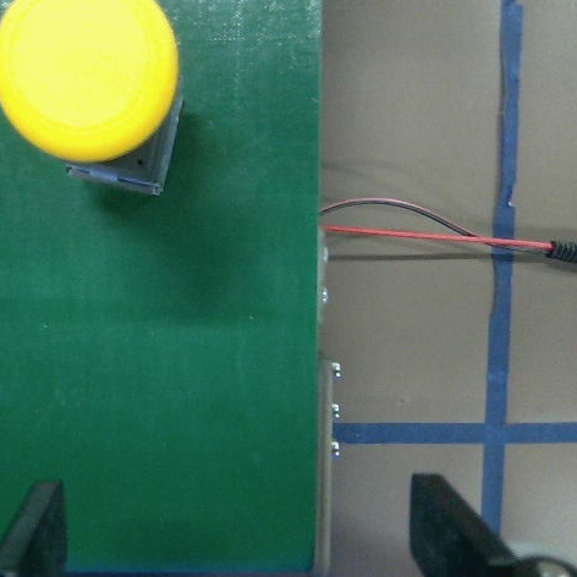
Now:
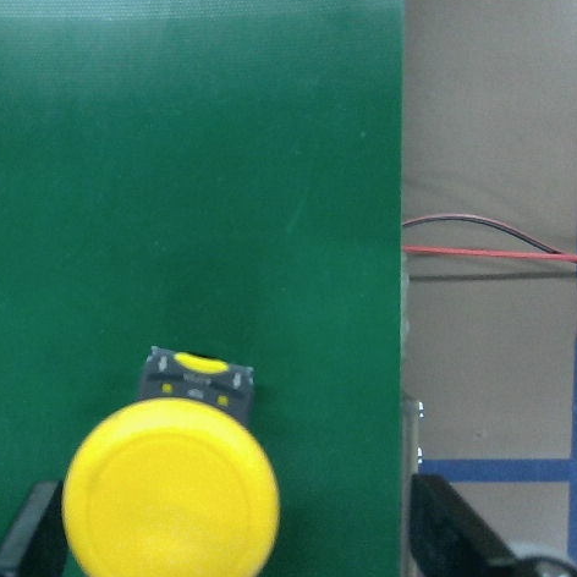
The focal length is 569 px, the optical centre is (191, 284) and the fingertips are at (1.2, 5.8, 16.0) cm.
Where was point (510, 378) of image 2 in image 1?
[430, 349]
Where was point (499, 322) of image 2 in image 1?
[419, 298]
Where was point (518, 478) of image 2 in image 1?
[438, 440]
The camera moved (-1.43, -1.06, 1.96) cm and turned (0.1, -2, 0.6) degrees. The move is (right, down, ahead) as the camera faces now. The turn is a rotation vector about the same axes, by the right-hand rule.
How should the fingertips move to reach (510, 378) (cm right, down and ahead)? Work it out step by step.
Same point in image 1: (430, 349)
Lens distortion: small
Without the rotation = (430, 349) rotated by (-0.1, 2, -0.6) degrees = (454, 348)
Parallax in x = 454 − 510 = -56 px
Pixels from centre = 454 − 191 = 263 px
Depth = (focal length × move right − pixels from centre × move ahead) / parallax = (569 × (-1.43) − 263 × 1.96) / (-56) = (-813.67 − 515.48) / (-56) = -1329.15 / (-56) = 23.7 cm
Right of the camera = (x − centre x) × depth / focal length = (510 − 191) × 23.7 / 569 = 13.3 cm
Down from the camera = (y − centre y) × depth / focal length = (378 − 284) × 23.7 / 569 = 3.9 cm
Offset = (right, down, depth) − fingertips = (13.3, 3.9, 23.7) − (1.2, 5.8, 16.0) = (12.1, -1.9, 7.7) cm
Between the fingers? no
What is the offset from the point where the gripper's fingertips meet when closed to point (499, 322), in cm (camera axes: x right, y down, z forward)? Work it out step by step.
Same point in image 1: (419, 298)
Lens distortion: small
Without the rotation = (419, 298) rotated by (-0.1, 2, -0.6) degrees = (443, 297)
Parallax in x = 443 − 499 = -56 px
Pixels from centre = 443 − 191 = 252 px
Depth = (focal length × move right − pixels from centre × move ahead) / parallax = (569 × (-1.43) − 252 × 1.96) / (-56) = (-813.67 − 493.92) / (-56) = -1307.59 / (-56) = 23.3 cm
Right of the camera = (x − centre x) × depth / focal length = (499 − 191) × 23.3 / 569 = 12.6 cm
Down from the camera = (y − centre y) × depth / focal length = (322 − 284) × 23.3 / 569 = 1.6 cm
Offset = (right, down, depth) − fingertips = (12.6, 1.6, 23.3) − (1.2, 5.8, 16.0) = (11.4, -4.2, 7.3) cm
Between the fingers? no
